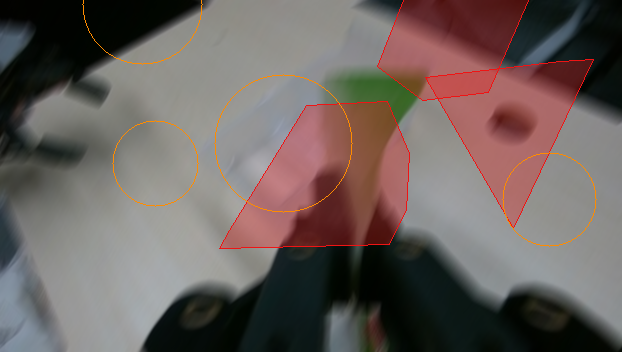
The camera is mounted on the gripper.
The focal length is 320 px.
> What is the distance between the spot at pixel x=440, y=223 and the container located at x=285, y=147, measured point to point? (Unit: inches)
7.8 in
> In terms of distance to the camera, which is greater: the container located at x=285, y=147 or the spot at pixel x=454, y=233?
the container located at x=285, y=147
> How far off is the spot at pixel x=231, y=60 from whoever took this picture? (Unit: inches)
19.6 in
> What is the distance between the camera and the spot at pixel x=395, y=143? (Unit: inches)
15.2 in
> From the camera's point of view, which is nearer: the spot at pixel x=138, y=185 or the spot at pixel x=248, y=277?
the spot at pixel x=248, y=277
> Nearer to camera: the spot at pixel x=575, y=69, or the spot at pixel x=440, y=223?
the spot at pixel x=440, y=223
